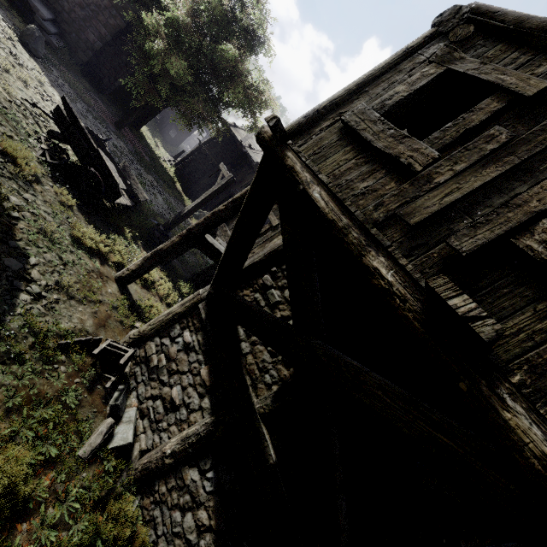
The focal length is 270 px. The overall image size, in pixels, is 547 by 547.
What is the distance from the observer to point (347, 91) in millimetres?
3600

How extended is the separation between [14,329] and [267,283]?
13.6 ft

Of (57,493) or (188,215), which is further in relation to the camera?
(188,215)

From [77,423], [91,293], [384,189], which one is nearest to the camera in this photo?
[384,189]

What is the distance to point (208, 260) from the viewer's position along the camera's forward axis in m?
18.0

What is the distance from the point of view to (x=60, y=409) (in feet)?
13.5

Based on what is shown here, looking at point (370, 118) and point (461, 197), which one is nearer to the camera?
point (461, 197)

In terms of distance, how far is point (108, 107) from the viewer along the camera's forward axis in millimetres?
19453

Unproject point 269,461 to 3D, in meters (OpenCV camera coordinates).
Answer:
(-0.06, 2.73, 3.98)

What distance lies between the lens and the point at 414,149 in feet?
9.13

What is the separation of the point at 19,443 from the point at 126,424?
5.37ft

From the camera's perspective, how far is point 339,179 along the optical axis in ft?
10.0

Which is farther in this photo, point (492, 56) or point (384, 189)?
point (492, 56)

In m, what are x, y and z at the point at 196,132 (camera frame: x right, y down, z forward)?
(-22.45, -40.80, 79.38)

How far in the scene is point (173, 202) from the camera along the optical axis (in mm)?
18859

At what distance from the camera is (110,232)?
28.3 feet

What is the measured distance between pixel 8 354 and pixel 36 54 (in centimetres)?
1528

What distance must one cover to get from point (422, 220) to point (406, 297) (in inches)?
30.6

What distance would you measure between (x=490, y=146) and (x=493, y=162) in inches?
7.3

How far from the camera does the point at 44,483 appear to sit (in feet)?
11.5

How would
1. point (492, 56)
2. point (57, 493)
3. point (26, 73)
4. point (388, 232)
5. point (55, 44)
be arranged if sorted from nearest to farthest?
point (388, 232), point (492, 56), point (57, 493), point (26, 73), point (55, 44)

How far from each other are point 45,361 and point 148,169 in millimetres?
16091

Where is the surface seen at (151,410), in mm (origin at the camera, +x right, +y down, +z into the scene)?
(-2305, 2596, 5176)
